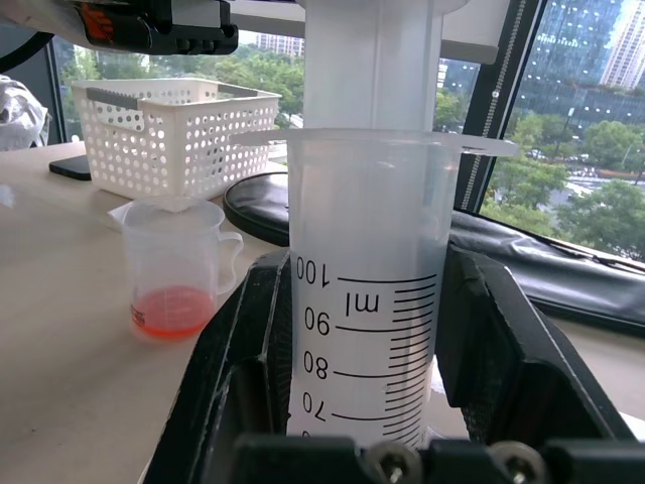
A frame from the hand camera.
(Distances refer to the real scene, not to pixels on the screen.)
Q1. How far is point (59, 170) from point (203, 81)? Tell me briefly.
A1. 23.5 cm or so.

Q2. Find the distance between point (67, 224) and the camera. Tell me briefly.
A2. 39.9 cm from the camera.

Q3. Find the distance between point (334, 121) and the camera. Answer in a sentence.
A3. The camera is 8.5 cm from point (334, 121).

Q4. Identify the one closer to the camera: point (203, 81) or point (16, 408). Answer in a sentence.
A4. Point (16, 408) is nearer the lens.

